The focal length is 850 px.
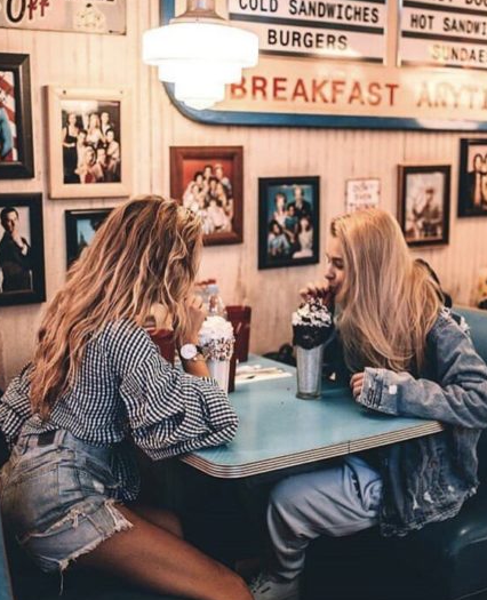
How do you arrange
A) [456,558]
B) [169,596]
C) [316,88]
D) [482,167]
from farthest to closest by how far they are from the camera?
[482,167]
[316,88]
[456,558]
[169,596]

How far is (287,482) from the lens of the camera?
8.27ft

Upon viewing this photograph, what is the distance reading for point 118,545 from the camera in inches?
80.4

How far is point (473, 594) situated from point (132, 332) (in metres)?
1.28

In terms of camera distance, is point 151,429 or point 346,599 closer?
point 151,429

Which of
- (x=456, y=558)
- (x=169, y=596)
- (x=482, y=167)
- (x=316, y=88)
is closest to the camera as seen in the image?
(x=169, y=596)

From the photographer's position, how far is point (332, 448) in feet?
7.11

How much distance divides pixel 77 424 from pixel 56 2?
1.49 meters

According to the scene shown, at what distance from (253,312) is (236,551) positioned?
0.97 meters

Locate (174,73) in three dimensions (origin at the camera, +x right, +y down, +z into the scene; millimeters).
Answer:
(-217, -709, 2657)

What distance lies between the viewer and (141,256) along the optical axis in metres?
2.27

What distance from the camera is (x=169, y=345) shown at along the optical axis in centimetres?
242

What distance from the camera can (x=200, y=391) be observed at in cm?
215

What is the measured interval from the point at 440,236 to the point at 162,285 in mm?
2084

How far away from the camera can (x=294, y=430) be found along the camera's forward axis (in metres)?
2.27

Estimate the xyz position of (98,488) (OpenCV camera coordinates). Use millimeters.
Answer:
(-362, 472, 2120)

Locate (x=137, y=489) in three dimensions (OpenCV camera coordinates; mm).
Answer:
(-286, 513, 2290)

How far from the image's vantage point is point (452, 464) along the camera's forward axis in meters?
2.48

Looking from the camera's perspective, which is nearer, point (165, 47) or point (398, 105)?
point (165, 47)

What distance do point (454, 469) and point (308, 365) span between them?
1.71ft

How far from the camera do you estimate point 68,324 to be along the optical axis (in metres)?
2.18

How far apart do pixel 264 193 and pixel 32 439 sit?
1.60 metres

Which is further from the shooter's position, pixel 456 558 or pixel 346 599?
pixel 346 599
